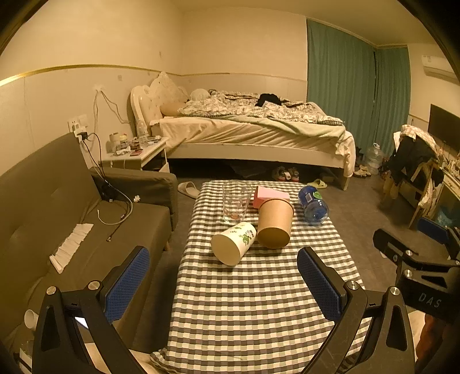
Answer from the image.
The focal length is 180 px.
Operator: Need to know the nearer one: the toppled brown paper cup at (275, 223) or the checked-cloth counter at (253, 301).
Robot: the checked-cloth counter
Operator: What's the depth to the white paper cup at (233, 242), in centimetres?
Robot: about 31.7 cm
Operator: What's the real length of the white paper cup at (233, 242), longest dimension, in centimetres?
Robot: about 10.0 cm
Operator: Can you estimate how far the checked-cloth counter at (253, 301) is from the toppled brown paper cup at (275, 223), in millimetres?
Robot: about 162 mm
